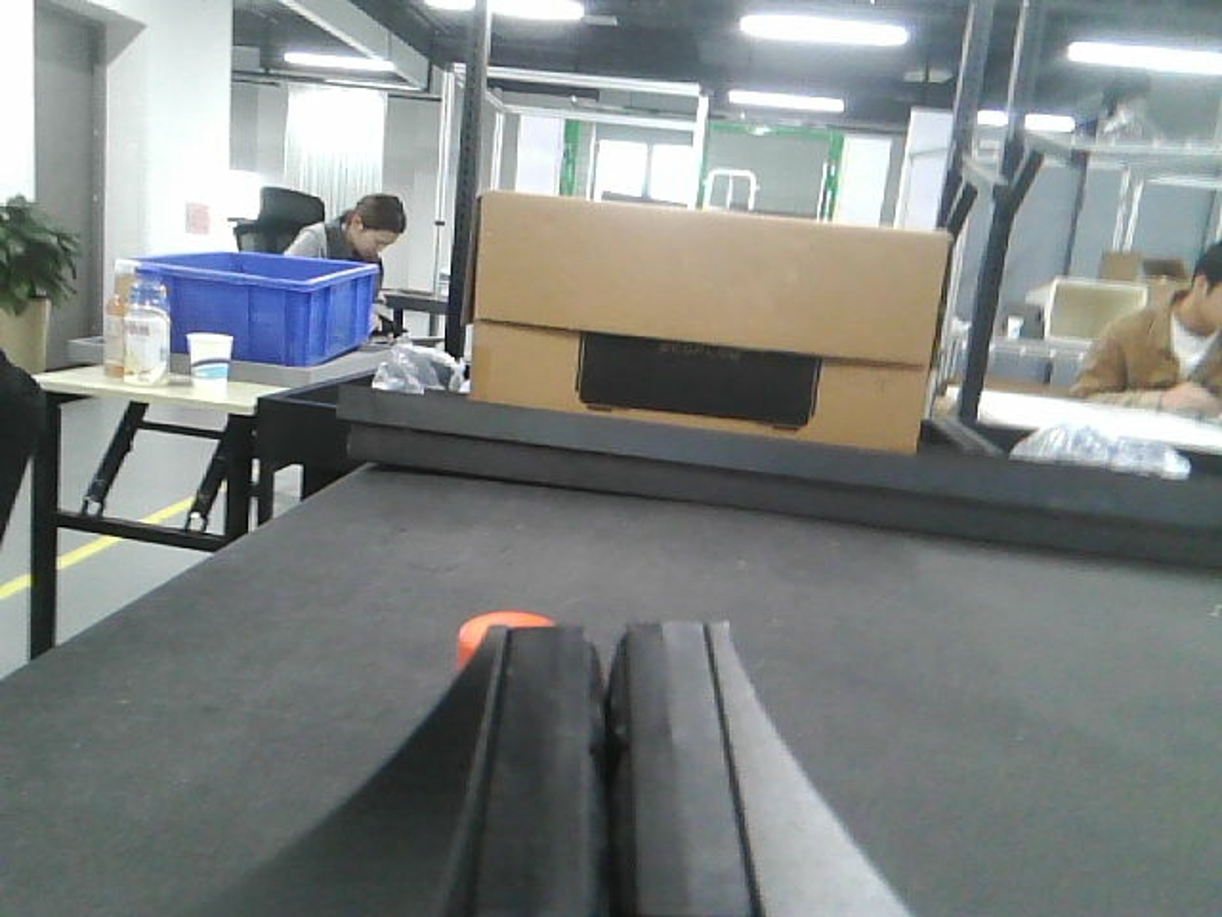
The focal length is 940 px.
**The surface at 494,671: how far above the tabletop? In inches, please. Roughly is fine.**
8 inches.

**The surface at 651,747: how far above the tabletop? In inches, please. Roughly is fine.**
8 inches.

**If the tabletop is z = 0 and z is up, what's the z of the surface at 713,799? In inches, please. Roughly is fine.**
8 inches.

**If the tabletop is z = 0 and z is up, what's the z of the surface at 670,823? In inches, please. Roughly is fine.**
8 inches.

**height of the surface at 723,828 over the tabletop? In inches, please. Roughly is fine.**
8 inches.

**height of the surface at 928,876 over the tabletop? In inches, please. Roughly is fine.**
0 inches.

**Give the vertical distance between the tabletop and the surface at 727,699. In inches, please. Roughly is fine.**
8 inches.

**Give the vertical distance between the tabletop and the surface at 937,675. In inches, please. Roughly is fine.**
0 inches.

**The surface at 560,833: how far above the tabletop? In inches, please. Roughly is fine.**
8 inches.

